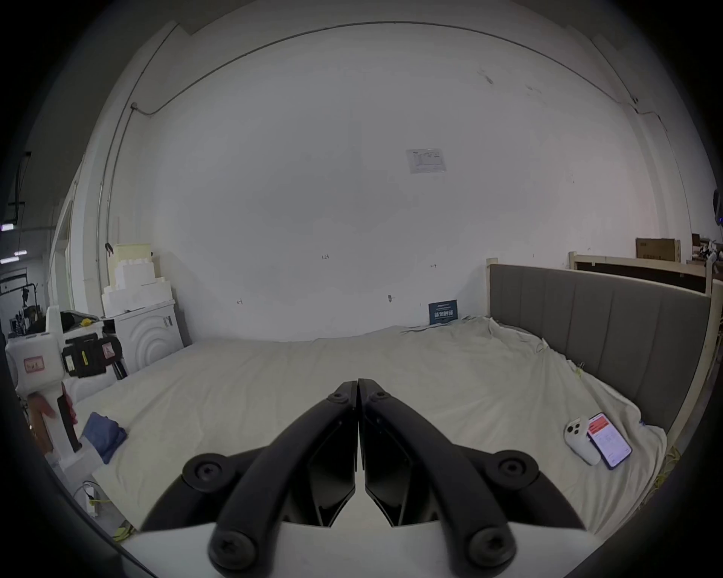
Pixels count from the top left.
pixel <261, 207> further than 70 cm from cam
yes
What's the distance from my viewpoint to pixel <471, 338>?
83.7 cm
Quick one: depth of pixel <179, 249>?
125.0 cm
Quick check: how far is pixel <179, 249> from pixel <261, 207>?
81.7 cm
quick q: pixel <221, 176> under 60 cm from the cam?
no
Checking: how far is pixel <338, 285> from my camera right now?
121.4 cm
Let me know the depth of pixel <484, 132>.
101.7 cm
